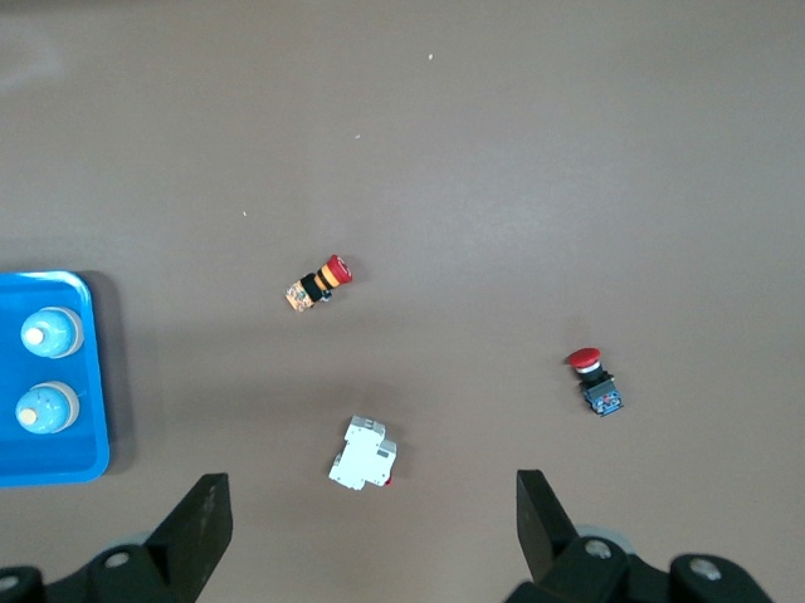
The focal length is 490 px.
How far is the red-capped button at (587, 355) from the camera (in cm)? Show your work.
Real span ≈ 3.8 cm
Edges: (570, 365), (599, 350)
Apparent span = √((599 - 570)² + (365 - 350)²) = 33 px
Depth = focal length × real span / apparent span = 490 × 3.8 / 33 = 56.4 cm
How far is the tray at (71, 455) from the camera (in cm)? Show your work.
Real span ≈ 26.1 cm
Edges: (54, 271), (54, 483)
Apparent span = 483 - 271 = 212 px
Depth = focal length × real span / apparent span = 490 × 26.1 / 212 = 60.3 cm
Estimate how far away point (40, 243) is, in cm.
60.4
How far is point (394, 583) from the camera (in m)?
0.64
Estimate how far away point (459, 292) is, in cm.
60.2
